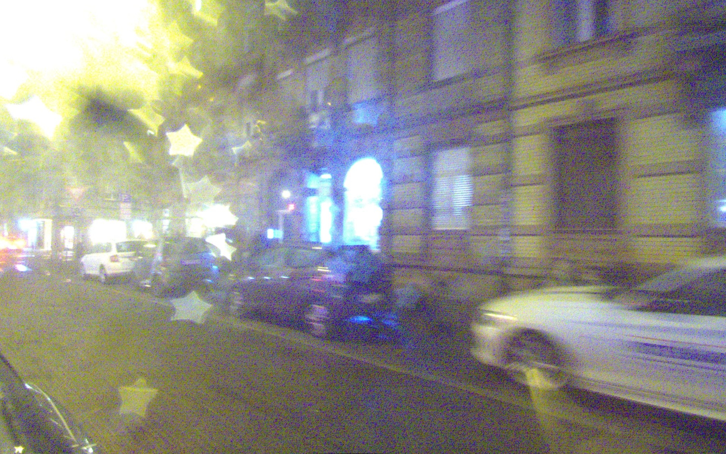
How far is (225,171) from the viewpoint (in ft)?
53.6

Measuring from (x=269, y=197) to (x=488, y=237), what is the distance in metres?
8.58

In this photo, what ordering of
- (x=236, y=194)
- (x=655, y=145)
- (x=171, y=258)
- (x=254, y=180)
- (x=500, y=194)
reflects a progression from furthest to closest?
1. (x=236, y=194)
2. (x=254, y=180)
3. (x=171, y=258)
4. (x=500, y=194)
5. (x=655, y=145)

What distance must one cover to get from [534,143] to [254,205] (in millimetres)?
10439

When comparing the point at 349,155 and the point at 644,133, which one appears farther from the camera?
the point at 349,155

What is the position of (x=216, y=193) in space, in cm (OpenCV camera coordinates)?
(-633, -142, 1691)

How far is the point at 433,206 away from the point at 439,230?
2.39 ft

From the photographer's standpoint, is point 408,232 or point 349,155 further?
point 349,155

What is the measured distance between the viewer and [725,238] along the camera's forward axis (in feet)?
20.2

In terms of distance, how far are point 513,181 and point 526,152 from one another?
664 mm

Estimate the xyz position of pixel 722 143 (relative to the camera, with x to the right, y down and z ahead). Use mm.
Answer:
(6144, -1352, 6355)

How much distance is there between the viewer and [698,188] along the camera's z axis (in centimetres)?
639

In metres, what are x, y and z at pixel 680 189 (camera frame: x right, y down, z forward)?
(5.61, -0.61, 6.54)

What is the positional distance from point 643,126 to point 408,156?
507 cm

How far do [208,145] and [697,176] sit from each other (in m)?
16.9

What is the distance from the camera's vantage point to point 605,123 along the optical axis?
7.39 m

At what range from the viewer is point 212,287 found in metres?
10.5

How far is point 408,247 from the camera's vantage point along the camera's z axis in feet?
33.2

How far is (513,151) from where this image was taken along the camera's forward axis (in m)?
8.41

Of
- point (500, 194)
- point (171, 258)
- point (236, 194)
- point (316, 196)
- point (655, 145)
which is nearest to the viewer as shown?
point (655, 145)

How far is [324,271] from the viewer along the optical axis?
18.7 ft

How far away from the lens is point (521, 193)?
8.27m

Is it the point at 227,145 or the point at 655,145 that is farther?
the point at 227,145
